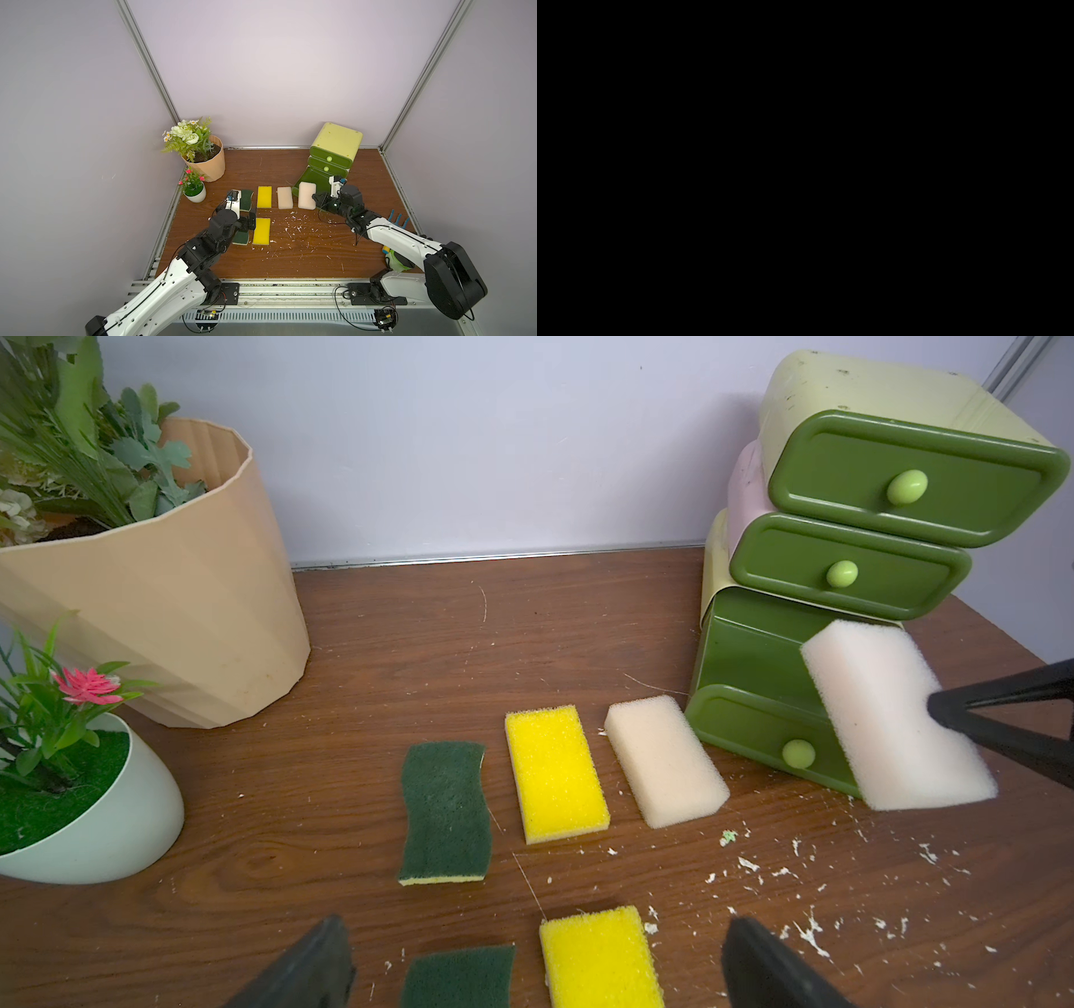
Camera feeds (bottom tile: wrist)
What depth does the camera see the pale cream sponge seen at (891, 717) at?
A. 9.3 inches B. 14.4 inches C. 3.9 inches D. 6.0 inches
A. 9.3 inches
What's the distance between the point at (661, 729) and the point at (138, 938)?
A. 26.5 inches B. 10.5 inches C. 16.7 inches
C. 16.7 inches
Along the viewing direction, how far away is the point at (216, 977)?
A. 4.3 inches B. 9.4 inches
B. 9.4 inches
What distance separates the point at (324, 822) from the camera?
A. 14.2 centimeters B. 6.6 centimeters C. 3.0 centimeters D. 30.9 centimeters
D. 30.9 centimeters
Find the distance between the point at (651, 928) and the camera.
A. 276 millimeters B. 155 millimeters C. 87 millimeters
A. 276 millimeters
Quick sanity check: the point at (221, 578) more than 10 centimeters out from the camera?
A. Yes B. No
A. Yes
